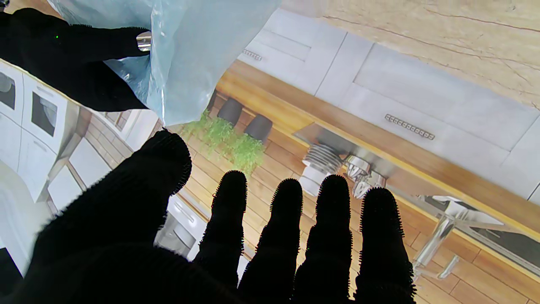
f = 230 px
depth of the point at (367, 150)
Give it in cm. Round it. It's 40 cm away.
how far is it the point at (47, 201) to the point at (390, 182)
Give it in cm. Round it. roughly 106 cm
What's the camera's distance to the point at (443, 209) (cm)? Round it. Its depth is about 35 cm.
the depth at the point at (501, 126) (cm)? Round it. Looks like 33 cm.
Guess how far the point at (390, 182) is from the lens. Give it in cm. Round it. It's roughly 38 cm from the lens.
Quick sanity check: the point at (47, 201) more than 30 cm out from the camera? Yes
